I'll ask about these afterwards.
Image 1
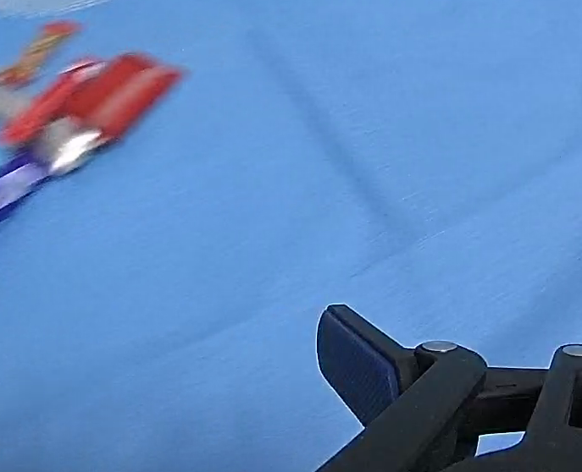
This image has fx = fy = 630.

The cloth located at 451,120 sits 0.365 metres from the camera.
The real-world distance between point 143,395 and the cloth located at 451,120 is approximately 0.230 metres.
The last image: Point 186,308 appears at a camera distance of 0.321 metres.
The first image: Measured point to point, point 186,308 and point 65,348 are 0.068 metres apart.
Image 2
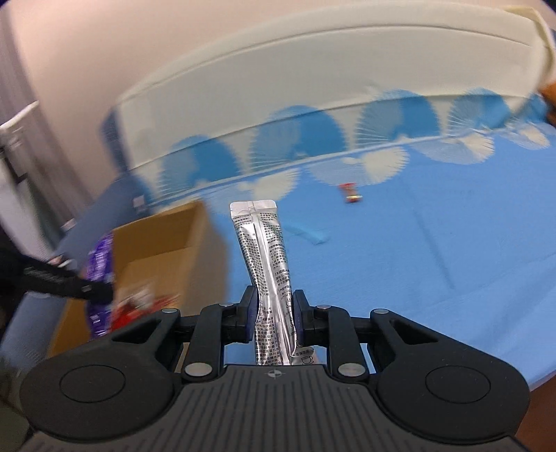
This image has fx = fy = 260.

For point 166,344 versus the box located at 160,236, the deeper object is the box located at 160,236.
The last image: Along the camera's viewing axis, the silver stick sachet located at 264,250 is 0.166 metres out.
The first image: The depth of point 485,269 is 0.309 metres.
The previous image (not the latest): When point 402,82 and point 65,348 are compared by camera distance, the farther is point 402,82.
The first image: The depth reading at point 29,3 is 0.502 metres.
